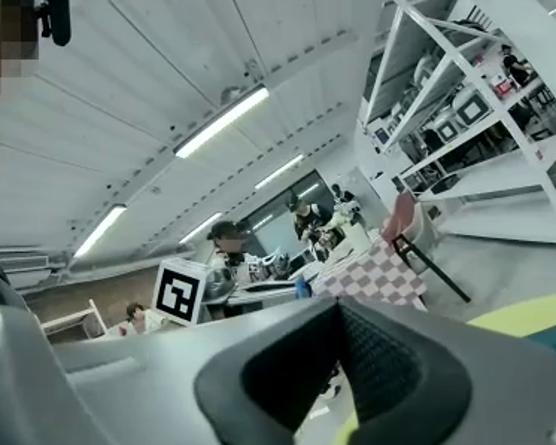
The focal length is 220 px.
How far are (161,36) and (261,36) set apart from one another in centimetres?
92.3

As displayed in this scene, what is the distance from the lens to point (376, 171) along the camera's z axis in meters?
4.46

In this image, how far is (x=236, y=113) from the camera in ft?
7.15

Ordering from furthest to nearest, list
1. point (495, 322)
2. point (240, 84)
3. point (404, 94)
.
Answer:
point (240, 84) → point (404, 94) → point (495, 322)

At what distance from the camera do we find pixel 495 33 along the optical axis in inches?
25.31

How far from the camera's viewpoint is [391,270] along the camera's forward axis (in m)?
1.31

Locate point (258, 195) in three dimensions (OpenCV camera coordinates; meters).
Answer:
(-0.417, -0.558, 4.850)

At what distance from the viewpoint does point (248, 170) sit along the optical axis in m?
4.48

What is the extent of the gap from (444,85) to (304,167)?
3.54 metres

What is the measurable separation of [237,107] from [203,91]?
44.3 cm

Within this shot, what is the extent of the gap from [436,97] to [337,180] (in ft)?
10.39

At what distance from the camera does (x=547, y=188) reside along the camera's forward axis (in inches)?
24.21

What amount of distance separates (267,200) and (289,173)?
73.6 cm

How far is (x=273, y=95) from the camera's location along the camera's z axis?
276.9cm

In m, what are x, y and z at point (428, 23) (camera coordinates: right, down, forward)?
(0.734, -1.050, 0.721)

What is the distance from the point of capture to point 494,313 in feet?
1.06

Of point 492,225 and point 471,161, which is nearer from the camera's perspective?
point 492,225

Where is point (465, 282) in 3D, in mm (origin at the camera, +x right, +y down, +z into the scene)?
(1455, 549, 1412)

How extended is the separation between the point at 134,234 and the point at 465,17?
9501 millimetres

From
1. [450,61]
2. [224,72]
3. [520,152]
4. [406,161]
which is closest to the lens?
[450,61]

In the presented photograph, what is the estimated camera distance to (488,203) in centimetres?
176.1

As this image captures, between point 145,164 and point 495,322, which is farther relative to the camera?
point 145,164
